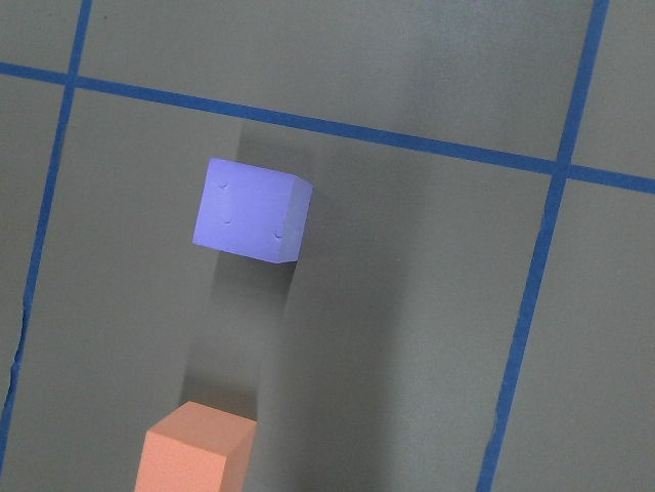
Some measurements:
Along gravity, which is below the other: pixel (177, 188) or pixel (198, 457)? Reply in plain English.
It's pixel (177, 188).
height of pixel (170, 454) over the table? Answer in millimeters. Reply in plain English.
Its height is 62 mm.
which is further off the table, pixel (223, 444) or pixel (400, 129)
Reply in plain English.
It's pixel (223, 444).
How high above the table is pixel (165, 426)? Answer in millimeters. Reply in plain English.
It's 49 mm up.
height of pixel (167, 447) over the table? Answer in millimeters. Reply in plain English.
Its height is 62 mm.
